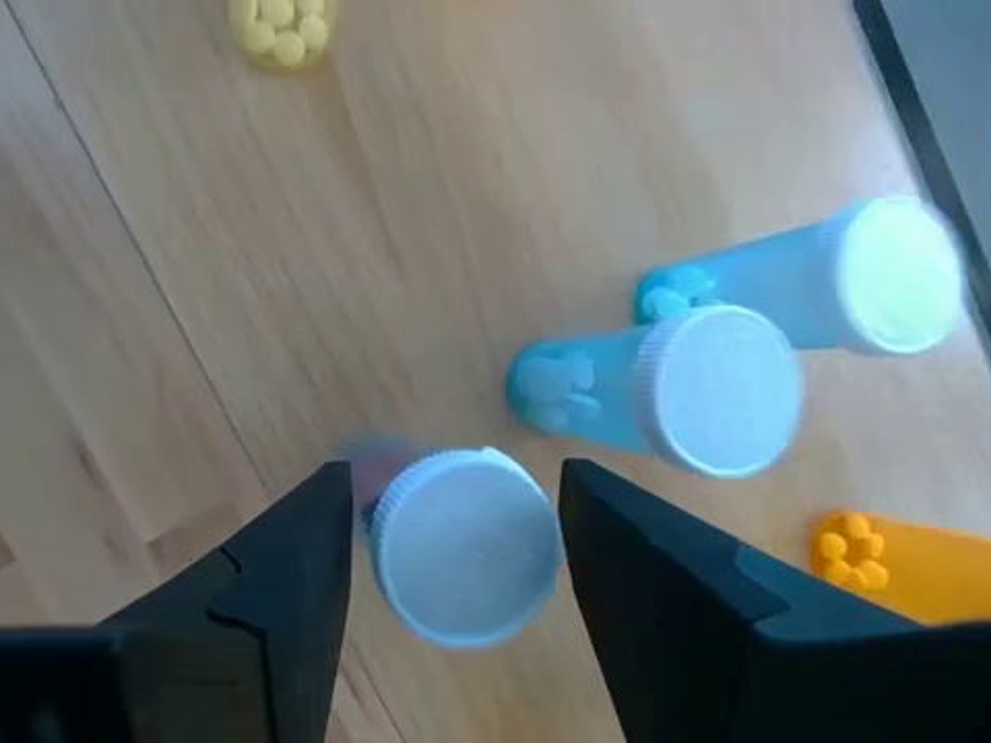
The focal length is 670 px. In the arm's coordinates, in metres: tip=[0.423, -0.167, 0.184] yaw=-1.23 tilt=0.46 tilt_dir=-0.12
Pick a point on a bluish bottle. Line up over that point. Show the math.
Bluish bottle: pixel (457, 543)
Where the gripper would land: (469, 484)
Gap right in the image ≈ -0.006 m
Gap up in the image ≈ -0.007 m
Image right, in the arm's axes = (cos(yaw), sin(yaw)) = (cos(-1.23), sin(-1.23)) = (0.334, -0.942)
Image up, in the arm's axes = (-sin(yaw), cos(yaw)) = (0.942, 0.334)
Move = gap right × image right + gap up × image up = -0.006 × (0.334, -0.942) + (-0.007) × (0.942, 0.334) = (-0.009, 0.003) m
Target = tip + move = (0.423, -0.167) + (-0.009, 0.003) = (0.414, -0.164) m
Distance to move = √((-0.009)² + 0.003²) = 0.009 m
Lined up before the move (within 0.02 m)? 0.009 < 0.02, so yes
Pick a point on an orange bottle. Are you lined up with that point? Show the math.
Orange bottle: pixel (938, 558)
Where the gripper would land: (469, 484)
Gap right in the image ≈ 0.121 m
Gap up in the image ≈ -0.023 m
Image right, in the arm's axes = (cos(yaw), sin(yaw)) = (cos(-1.23), sin(-1.23)) = (0.334, -0.942)
Image up, in the arm's axes = (-sin(yaw), cos(yaw)) = (0.942, 0.334)
Move = gap right × image right + gap up × image up = 0.121 × (0.334, -0.942) + (-0.023) × (0.942, 0.334) = (0.019, -0.122) m
Target = tip + move = (0.423, -0.167) + (0.019, -0.122) = (0.442, -0.289) m
Distance to move = √(0.019² + (-0.122)²) = 0.123 m
Lined up (within 0.02 m)? 0.123 ≥ 0.02, so no
